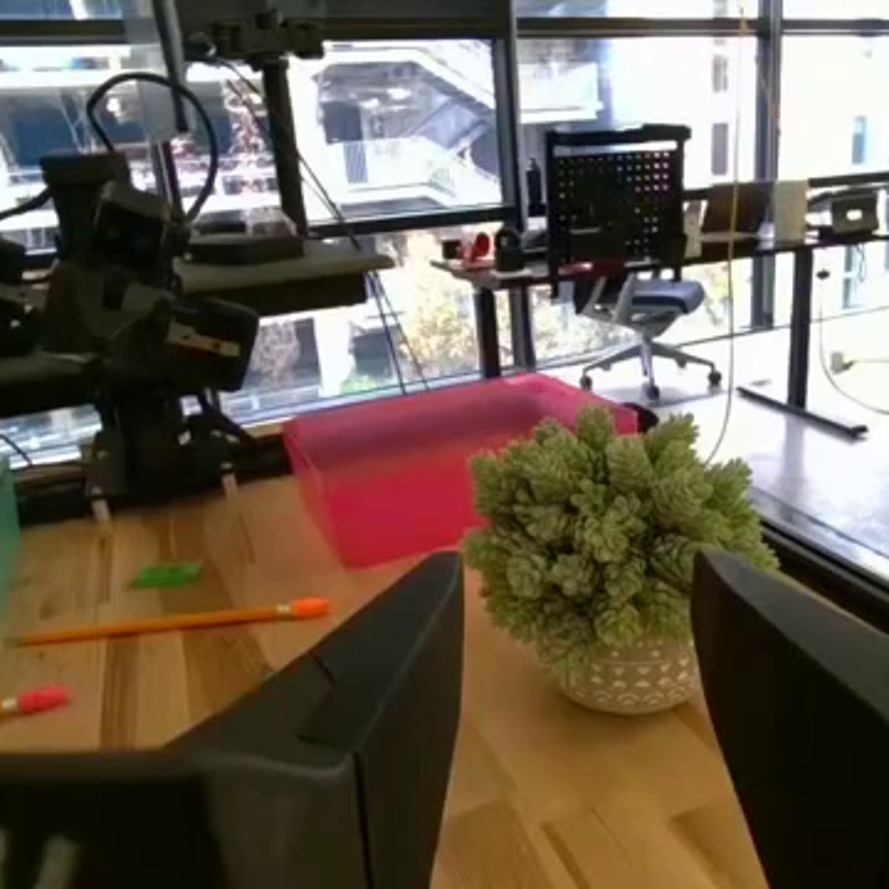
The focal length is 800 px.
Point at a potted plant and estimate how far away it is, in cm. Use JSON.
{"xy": [618, 554], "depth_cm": 33.8}
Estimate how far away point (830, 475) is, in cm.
294.5
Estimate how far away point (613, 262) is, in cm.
267.7
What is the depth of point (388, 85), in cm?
359.9
